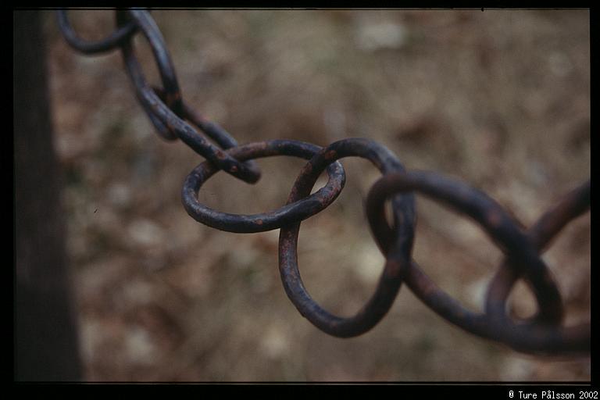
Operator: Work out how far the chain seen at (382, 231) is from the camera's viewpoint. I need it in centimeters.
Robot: 31.7
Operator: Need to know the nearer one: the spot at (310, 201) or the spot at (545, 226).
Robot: spot at (545, 226)
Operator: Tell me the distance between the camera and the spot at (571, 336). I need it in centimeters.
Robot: 29.0
